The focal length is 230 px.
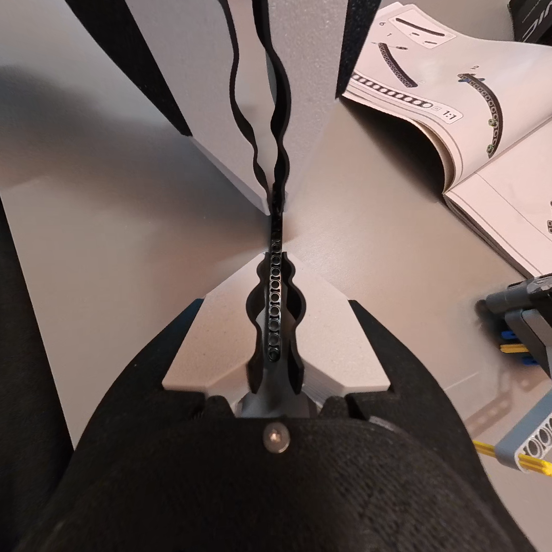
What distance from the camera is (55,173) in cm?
17.1

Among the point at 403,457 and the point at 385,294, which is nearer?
the point at 403,457

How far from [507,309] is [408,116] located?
0.449 ft

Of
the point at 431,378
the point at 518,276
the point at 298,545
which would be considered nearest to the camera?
the point at 298,545

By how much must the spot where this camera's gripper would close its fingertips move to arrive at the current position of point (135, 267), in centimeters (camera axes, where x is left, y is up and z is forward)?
(9.3, -0.9, 0.0)

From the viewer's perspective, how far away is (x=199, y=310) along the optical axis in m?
0.089

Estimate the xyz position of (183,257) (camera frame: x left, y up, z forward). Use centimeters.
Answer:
(6.2, 1.3, 15.5)

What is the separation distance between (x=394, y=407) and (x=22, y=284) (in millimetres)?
218

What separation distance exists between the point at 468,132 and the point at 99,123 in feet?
0.879

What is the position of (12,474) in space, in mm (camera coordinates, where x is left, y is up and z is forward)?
(139, -105, 122)

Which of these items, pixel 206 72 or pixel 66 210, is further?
pixel 66 210

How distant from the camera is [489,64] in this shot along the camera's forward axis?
6.76 inches

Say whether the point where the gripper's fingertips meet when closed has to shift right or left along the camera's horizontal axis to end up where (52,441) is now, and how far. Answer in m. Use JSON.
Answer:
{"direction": "left", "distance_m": 0.123}

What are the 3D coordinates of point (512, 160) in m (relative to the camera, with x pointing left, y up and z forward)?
(-0.177, 0.087, 0.173)

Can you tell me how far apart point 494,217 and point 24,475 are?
32.2 cm

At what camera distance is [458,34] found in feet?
0.680

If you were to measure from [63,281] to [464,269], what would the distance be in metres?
0.263

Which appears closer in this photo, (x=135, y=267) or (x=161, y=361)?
(x=161, y=361)

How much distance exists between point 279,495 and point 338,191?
0.557 feet

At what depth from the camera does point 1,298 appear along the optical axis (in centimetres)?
14.5

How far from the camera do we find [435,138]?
0.150 metres

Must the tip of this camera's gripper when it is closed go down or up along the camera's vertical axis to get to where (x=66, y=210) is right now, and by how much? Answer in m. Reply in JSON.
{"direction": "up", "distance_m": 0.032}

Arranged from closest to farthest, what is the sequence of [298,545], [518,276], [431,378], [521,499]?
[298,545] < [431,378] < [521,499] < [518,276]

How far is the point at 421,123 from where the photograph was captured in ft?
0.500

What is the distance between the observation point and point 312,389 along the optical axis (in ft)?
0.234

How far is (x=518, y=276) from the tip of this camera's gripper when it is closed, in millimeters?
162

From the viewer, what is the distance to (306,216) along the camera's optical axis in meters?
0.164
